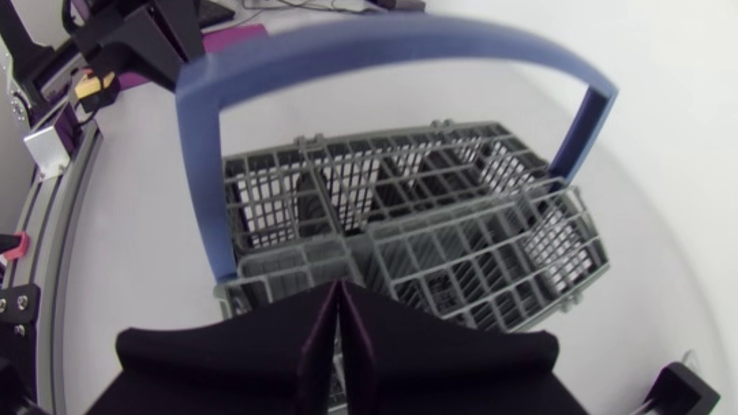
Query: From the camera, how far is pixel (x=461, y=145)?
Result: It's roughly 21.1 cm from the lens.
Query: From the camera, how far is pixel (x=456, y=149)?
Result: It's roughly 21.5 cm from the lens.
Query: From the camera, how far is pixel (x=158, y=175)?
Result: It's roughly 30.3 cm from the lens.
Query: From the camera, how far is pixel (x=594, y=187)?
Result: It's roughly 41.4 cm from the lens.
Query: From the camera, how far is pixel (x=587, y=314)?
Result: It's roughly 26.5 cm from the lens.
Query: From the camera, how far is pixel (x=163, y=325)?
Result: It's roughly 20.2 cm from the lens.
